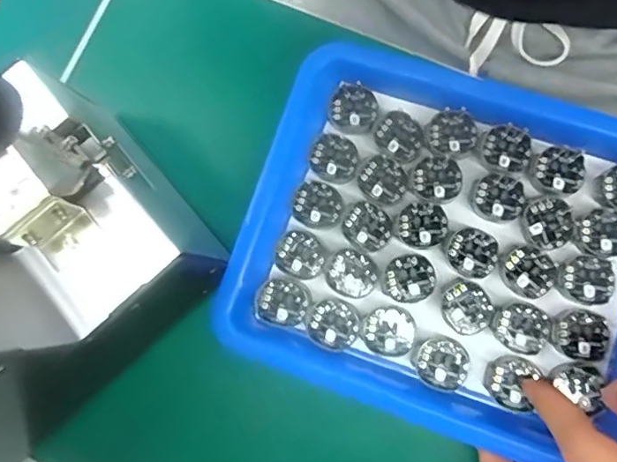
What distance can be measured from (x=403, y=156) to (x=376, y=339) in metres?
0.097

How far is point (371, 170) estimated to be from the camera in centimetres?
28.5

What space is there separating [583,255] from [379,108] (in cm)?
13.2

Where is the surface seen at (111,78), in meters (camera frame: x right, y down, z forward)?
(-0.120, -0.095, 0.338)

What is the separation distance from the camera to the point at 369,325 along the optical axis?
10.94 inches

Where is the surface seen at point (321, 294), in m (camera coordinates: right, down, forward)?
(0.008, 0.033, 0.285)

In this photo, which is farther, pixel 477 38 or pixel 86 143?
pixel 477 38

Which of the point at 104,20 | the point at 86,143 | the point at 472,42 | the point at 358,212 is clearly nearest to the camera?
the point at 86,143

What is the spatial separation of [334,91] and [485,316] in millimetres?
145

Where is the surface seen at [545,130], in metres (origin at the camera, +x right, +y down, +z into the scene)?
(0.128, -0.054, 0.272)

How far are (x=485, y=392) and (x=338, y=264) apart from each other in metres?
0.099

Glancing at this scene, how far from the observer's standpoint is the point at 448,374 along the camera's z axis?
26.7 centimetres

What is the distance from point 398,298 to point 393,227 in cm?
3.7

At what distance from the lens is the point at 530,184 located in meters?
0.269

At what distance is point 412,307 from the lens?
0.899 feet

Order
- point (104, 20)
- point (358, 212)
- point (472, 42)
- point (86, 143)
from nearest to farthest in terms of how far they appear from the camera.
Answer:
point (86, 143), point (358, 212), point (104, 20), point (472, 42)

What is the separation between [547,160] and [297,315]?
0.510 feet

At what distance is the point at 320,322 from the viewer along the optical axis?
0.283 meters

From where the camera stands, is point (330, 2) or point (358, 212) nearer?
point (358, 212)

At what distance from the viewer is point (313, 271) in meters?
0.286

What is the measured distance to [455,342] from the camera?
0.269 m

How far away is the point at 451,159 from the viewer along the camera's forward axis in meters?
0.277

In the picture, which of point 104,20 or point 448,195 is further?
point 104,20
